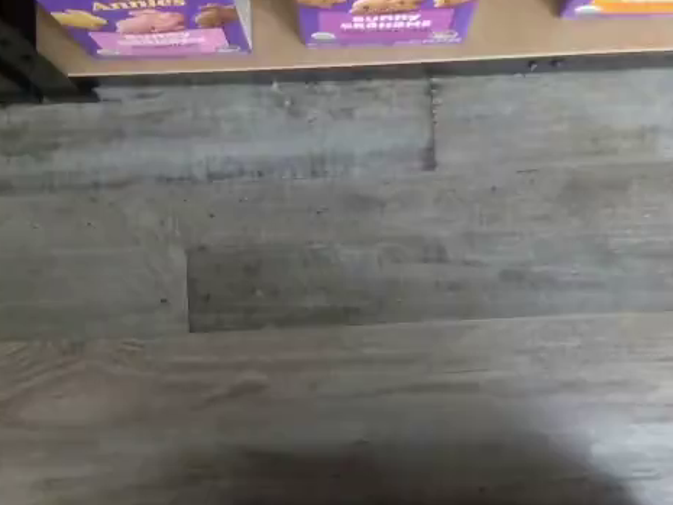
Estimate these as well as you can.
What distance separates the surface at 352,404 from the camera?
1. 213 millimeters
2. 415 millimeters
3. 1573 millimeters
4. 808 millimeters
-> 4
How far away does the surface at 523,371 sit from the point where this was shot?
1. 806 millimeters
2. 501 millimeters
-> 1
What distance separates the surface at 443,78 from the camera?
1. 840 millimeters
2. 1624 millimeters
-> 1
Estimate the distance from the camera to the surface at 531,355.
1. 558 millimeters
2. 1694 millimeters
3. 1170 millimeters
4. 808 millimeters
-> 4
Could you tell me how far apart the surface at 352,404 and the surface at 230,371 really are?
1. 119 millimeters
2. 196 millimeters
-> 1
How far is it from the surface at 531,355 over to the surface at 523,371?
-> 17 millimeters.
